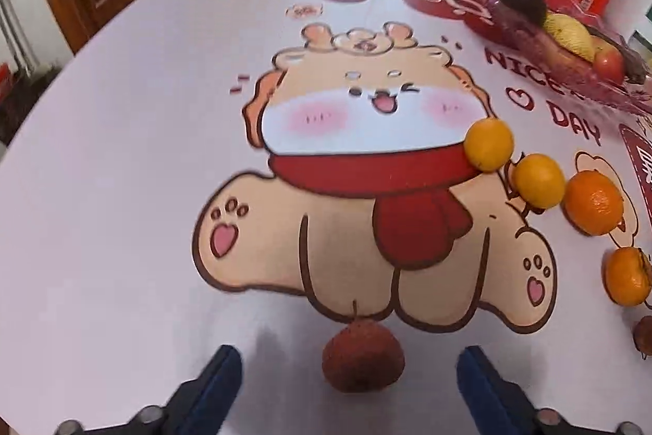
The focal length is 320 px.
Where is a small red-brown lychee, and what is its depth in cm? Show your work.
Pixel: (363, 357)
Endpoints: (333, 387), (393, 333)
Span in pixels = √((393 − 333)² + (387 − 333)²) = 81 px
Real span ≈ 3.2 cm
Distance = focal length × real span ÷ span in pixels = 320 × 3.2 ÷ 81 = 12.6 cm
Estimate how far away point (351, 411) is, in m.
0.135
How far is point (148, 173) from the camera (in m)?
0.167
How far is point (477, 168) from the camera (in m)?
0.184
